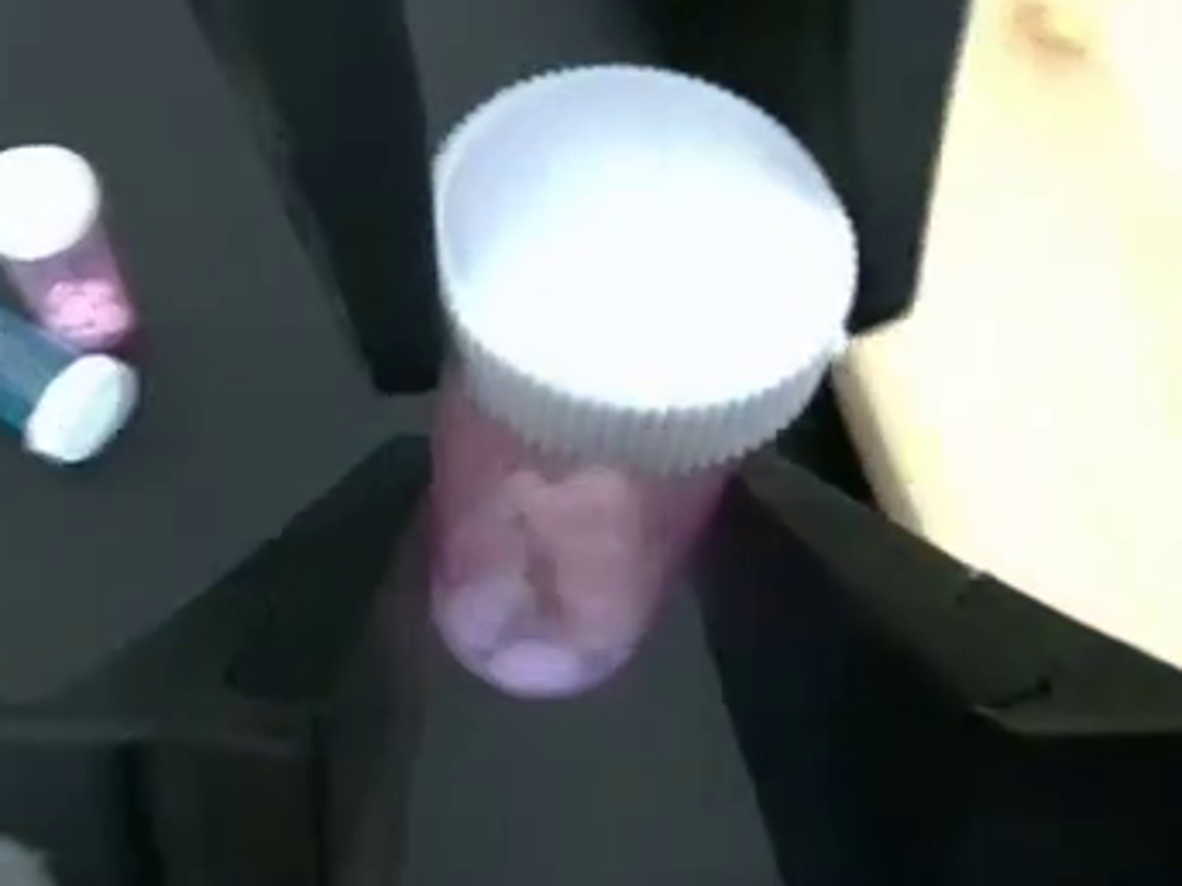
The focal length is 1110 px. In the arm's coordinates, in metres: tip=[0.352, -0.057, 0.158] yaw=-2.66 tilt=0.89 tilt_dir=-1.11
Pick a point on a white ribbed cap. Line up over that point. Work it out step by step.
White ribbed cap: pixel (647, 255)
Where the gripper would land: (558, 471)
Offset right in the image ≈ -0.001 m
Offset up in the image ≈ -0.005 m (measured parallel to the ground, though from here the point appears above the landing spot)
Image right, in the arm's axes = (cos(yaw), sin(yaw)) = (cos(-2.66), sin(-2.66)) = (-0.886, -0.463)
Image up, in the arm's axes = (-sin(yaw), cos(yaw)) = (0.463, -0.886)
Move = offset right × image right + offset up × image up = -0.001 × (-0.886, -0.463) + (-0.005) × (0.463, -0.886) = (-0.001, 0.005) m
Goal = tip + move = (0.352, -0.057) + (-0.001, 0.005) = (0.351, -0.052) m
Distance to move = √((-0.001)² + 0.005²) = 0.005 m
Lined up before the move (within 0.02 m)? 0.005 < 0.02, so yes
